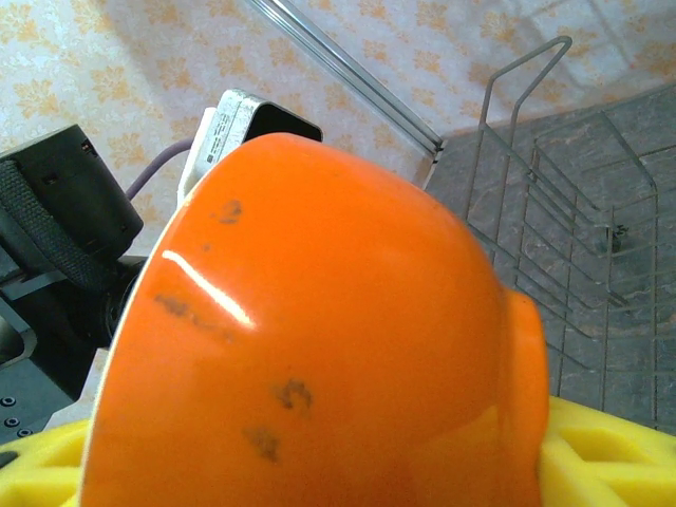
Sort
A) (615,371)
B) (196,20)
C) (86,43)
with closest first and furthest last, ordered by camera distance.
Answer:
(615,371) → (86,43) → (196,20)

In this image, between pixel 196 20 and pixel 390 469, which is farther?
pixel 196 20

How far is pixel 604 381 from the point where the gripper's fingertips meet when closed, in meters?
0.388

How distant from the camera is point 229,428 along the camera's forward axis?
51mm

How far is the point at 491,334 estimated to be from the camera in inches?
2.57

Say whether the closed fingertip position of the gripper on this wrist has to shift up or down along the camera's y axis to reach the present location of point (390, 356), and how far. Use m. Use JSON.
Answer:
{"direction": "up", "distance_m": 0.020}

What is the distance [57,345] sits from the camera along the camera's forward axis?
212mm

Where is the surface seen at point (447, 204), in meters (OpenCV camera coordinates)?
(0.182, -0.079, 0.714)

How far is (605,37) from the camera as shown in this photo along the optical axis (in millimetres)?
479

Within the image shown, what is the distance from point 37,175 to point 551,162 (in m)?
0.545

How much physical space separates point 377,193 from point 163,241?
3.5 cm

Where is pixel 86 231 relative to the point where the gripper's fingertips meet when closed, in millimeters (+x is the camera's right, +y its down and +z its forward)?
(-119, -44, 97)

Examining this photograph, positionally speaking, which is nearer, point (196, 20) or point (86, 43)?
point (86, 43)

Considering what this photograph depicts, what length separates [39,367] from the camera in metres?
0.201

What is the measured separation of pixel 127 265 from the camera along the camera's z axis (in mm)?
216

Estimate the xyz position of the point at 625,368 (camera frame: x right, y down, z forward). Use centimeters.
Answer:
(26.6, 11.1, 38.4)

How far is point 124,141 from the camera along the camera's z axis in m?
0.613

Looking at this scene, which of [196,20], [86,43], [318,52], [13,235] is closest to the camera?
[13,235]

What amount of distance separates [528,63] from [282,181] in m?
0.621

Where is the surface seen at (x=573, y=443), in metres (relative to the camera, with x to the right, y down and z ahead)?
(0.040, 0.033, 0.070)

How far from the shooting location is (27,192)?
6.77 inches

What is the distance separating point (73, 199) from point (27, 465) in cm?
15.6

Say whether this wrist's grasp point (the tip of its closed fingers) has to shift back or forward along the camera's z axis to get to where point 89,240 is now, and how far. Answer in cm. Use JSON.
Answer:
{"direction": "forward", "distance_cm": 9.9}

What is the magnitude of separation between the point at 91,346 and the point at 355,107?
672 millimetres

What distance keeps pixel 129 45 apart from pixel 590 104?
0.669m

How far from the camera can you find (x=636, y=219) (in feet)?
1.454

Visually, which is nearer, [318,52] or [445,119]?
[318,52]
